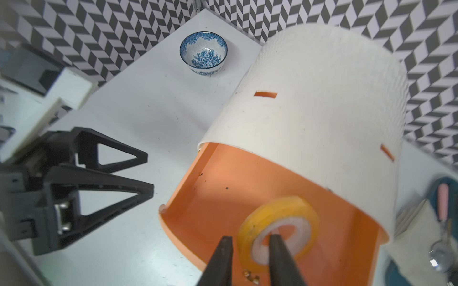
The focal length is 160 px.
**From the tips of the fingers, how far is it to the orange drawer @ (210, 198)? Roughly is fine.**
around 9 centimetres

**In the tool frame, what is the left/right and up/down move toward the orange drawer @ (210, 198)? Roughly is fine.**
left by 3 centimetres, then down by 4 centimetres

